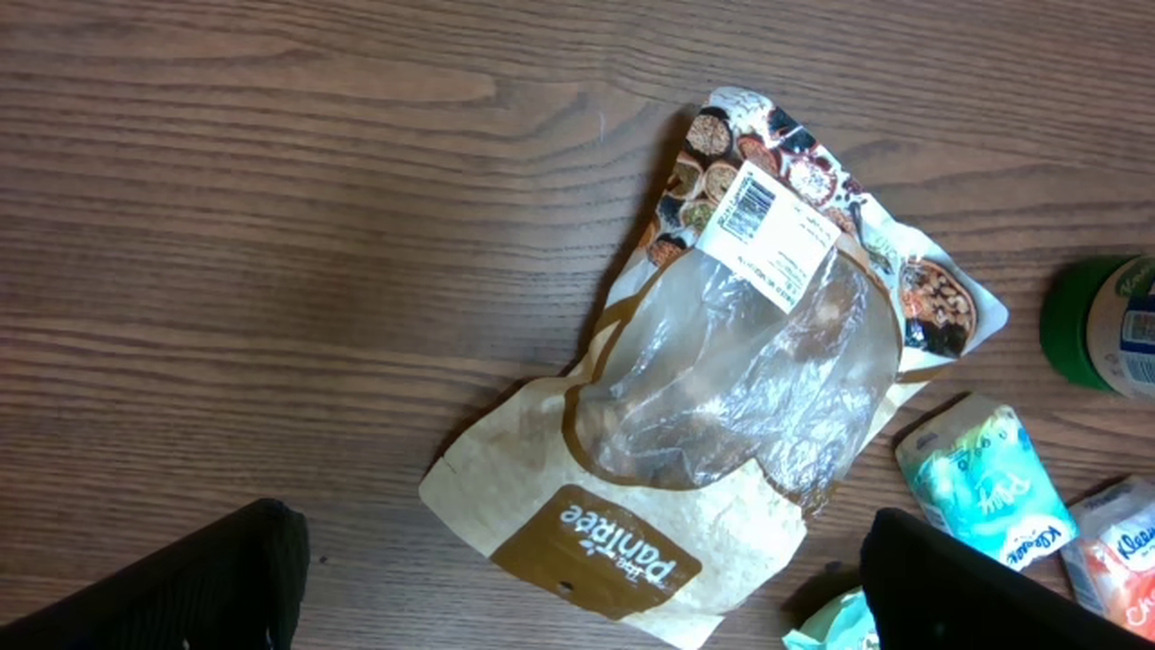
What depth does the camera see the snack bag at (636,481) at in cm? Just the number. 22.3
Edge to edge, how wide is the white barcode sticker at (767,235) in cm? Just the number. 4.5
What's the camera depth reading for the white barcode sticker at (767,235) in cm? Just the number. 22.1
